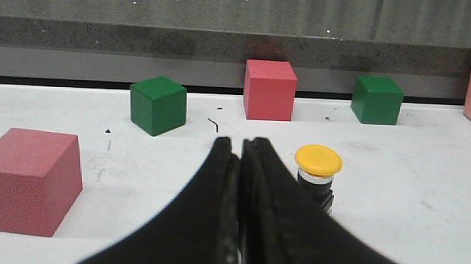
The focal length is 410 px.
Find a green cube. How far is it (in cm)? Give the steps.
Position in the image: (157, 99)
Edge pixels: (157, 77), (159, 134)
Size in the image = sqrt((159 - 157)^2 + (134 - 77)^2) = 57 px
Physical size ≈ 7.0 cm
Distance = focal length * physical size / size in the image = 410 * 7.0 / 57 = 50.4 cm
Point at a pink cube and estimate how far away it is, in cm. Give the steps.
Position in the image: (29, 171)
Edge pixels: (23, 233), (34, 130)
Size in the image = sqrt((34 - 23)^2 + (233 - 130)^2) = 104 px
Physical size ≈ 8.3 cm
Distance = focal length * physical size / size in the image = 410 * 8.3 / 104 = 32.7 cm
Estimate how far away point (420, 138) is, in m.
0.527
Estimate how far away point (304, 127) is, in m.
0.526
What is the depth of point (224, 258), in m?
0.063
